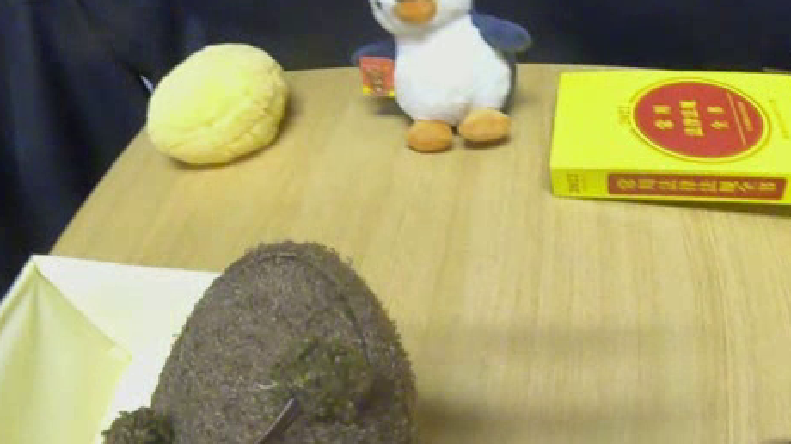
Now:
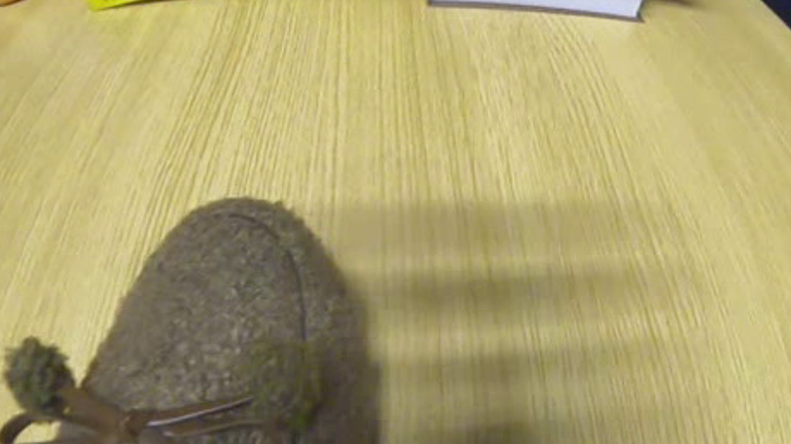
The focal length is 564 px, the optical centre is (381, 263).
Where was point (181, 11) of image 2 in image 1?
[642, 216]
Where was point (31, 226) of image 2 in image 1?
[610, 420]
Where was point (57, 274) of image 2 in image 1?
out of view
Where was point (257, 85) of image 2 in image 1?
[746, 314]
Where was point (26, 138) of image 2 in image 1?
[567, 334]
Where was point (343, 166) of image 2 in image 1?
out of view
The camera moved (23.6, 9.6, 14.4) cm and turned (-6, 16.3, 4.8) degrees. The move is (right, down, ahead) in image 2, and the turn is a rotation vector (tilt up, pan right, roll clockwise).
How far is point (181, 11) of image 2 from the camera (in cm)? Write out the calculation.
In image 1: (642, 216)
Lens distortion: too large to triangulate
Depth ≈ 34.4 cm
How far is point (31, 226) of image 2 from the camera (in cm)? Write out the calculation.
In image 1: (610, 420)
Lens distortion: too large to triangulate
Depth ≈ 24.7 cm
